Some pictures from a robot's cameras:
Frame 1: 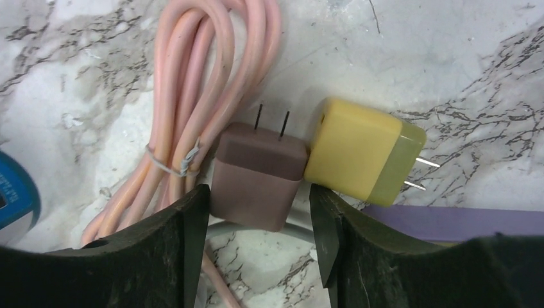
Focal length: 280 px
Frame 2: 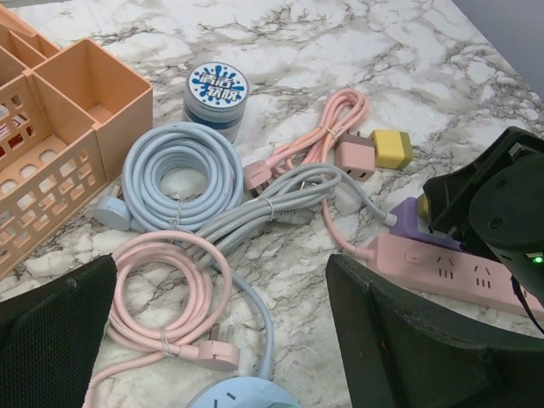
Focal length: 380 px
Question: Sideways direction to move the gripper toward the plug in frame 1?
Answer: Right

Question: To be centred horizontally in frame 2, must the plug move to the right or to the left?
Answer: Left

